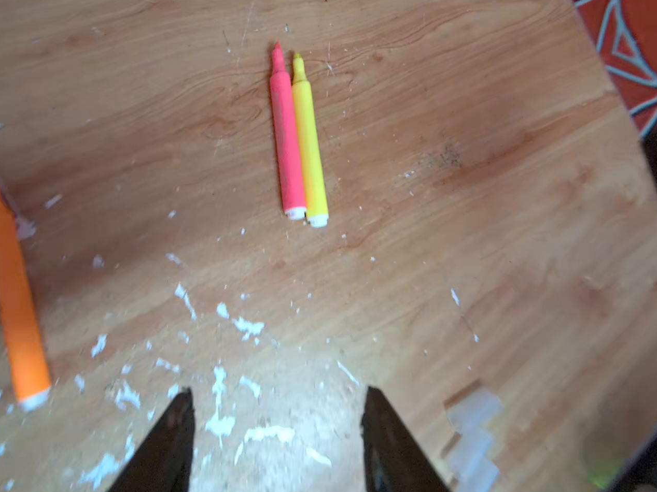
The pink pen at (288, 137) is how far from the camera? It's about 23.7 centimeters away.
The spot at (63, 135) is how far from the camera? It's about 18.7 centimeters away.
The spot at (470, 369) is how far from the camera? It's about 29.5 centimeters away.
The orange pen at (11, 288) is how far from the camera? It's about 16.4 centimeters away.
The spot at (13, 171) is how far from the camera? It's about 17.5 centimeters away.
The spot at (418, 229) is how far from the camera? It's about 28.9 centimeters away.
